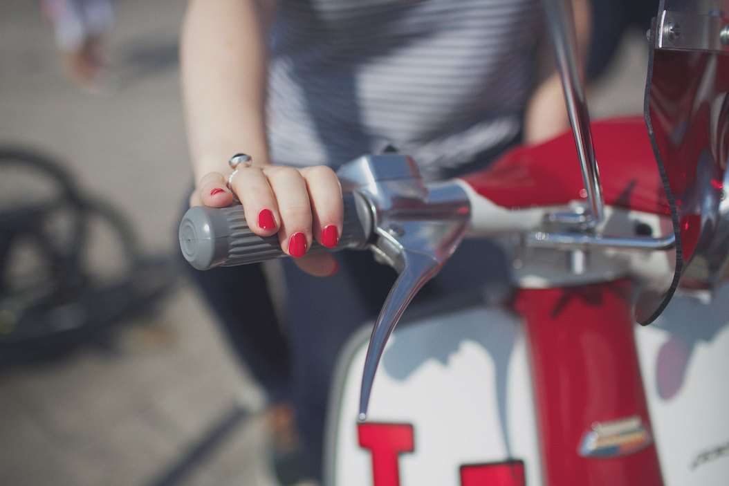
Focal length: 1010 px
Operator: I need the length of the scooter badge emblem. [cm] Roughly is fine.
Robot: 5 centimetres
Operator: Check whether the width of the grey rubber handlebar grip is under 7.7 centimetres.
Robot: Yes
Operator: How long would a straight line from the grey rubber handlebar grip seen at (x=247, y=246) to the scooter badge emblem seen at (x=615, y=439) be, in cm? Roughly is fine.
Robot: 27 centimetres
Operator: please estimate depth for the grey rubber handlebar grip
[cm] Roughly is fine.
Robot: 57 centimetres
